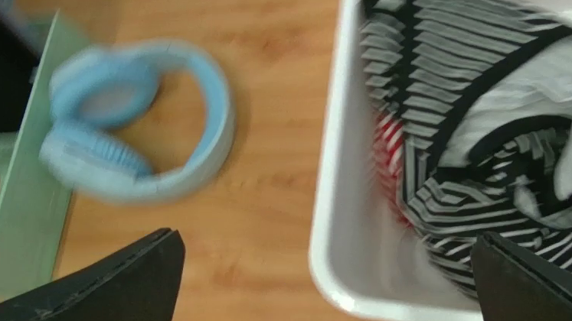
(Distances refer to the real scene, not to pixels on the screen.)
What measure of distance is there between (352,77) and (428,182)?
9.6cm

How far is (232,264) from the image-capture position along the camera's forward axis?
0.519 m

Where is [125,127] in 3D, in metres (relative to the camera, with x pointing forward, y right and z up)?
(0.632, -0.197, 0.040)

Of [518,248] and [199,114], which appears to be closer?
[518,248]

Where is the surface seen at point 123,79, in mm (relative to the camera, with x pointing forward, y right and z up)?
(570, -178, 90)

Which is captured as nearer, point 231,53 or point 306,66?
point 306,66

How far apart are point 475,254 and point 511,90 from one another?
0.739 feet

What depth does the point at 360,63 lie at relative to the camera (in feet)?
1.256

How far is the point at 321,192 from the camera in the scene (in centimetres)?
33.2

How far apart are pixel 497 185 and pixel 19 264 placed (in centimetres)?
48.7

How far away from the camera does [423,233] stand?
360 mm

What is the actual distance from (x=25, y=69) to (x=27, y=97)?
0.101 feet

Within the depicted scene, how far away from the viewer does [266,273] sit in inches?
19.82

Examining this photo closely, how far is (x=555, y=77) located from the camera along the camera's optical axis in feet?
1.044

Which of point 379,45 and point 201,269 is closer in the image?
point 379,45

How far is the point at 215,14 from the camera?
2.160ft

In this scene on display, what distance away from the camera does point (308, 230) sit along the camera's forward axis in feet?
1.659

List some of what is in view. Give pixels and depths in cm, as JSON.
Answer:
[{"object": "white bin", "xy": [341, 197], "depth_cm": 34.6}]
